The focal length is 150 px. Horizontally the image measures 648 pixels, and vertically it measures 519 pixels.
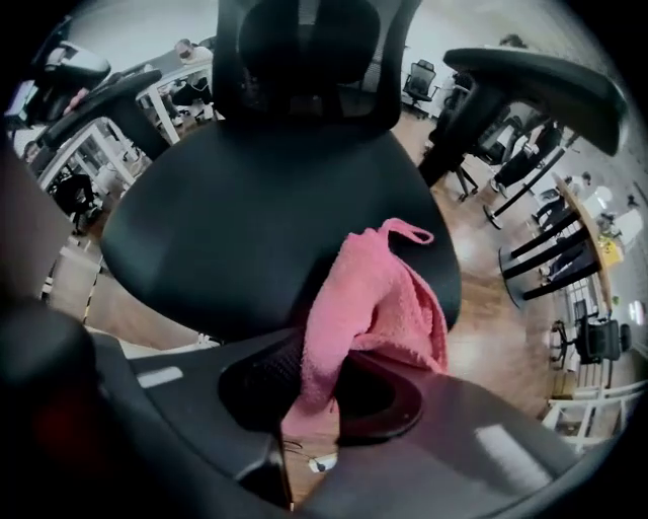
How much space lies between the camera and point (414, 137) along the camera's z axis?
4.775ft

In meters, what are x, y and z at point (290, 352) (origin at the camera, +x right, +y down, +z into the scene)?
(-0.019, 0.053, 0.075)

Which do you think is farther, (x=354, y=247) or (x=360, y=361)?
(x=354, y=247)

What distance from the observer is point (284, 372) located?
2.72 inches

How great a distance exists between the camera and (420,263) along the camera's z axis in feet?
0.364

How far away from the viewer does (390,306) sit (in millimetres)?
91

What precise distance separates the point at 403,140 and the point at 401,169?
6.079ft

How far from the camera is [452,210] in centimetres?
96.2

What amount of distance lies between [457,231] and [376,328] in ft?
4.020

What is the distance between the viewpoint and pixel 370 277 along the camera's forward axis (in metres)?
0.094

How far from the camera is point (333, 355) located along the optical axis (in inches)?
3.00

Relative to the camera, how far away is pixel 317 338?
81 mm

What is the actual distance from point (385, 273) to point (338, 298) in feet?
0.117

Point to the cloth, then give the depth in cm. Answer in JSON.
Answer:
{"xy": [375, 295], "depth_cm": 9.2}

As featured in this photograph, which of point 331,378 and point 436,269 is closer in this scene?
point 331,378

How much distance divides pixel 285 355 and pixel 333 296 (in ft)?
0.137

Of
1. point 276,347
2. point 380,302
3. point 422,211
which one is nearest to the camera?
point 276,347

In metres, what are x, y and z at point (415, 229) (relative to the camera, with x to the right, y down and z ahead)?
(0.082, -0.025, 0.125)
